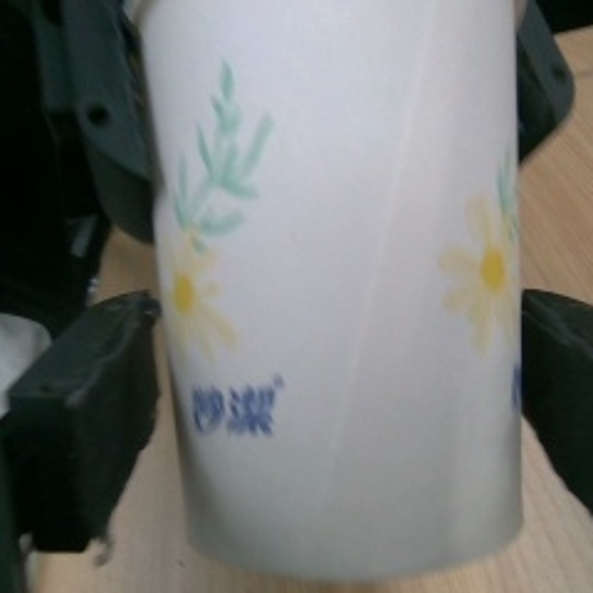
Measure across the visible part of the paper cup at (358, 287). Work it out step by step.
Physical size ≈ 5.5 cm
Endpoints: (165, 292), (518, 284)
Size in the image = √((518 - 165)² + (292 - 284)²) = 353 px
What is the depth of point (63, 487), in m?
0.067
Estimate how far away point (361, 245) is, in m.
0.067
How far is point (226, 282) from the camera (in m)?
0.084
